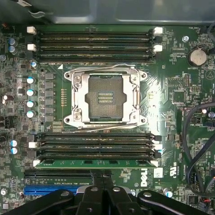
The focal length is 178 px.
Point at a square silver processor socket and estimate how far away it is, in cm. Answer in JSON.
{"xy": [104, 96], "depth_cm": 22.0}
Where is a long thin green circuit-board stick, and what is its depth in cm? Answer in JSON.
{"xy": [95, 163], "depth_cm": 20.7}
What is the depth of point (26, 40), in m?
0.22
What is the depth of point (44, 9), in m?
0.19
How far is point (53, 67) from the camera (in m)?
0.22
